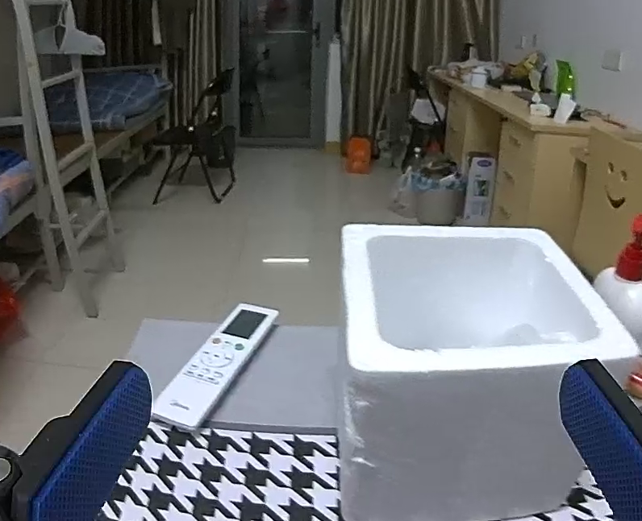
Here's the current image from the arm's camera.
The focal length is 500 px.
In this image, which is closer: the spot at pixel (x=174, y=35) or the spot at pixel (x=544, y=367)?
The spot at pixel (x=544, y=367)
Tell me the distance from the viewpoint to the spot at pixel (x=128, y=1). In m, please. A rough figure will do.
Approx. 3.3 meters
Does the spot at pixel (x=259, y=250) or the spot at pixel (x=414, y=240) sit farther from the camera?
The spot at pixel (x=259, y=250)
farther from camera: the spot at pixel (x=359, y=210) than the spot at pixel (x=261, y=461)? Return a boolean.
True
Find the real distance, not the image one, between the spot at pixel (x=544, y=367) and the spot at pixel (x=174, y=35). In m, please. A rough figure will do.
Approx. 3.6 meters
how far is the spot at pixel (x=359, y=210) from the spot at pixel (x=261, y=461) in real life
In m, please. A rough figure will do.
Approx. 2.5 meters
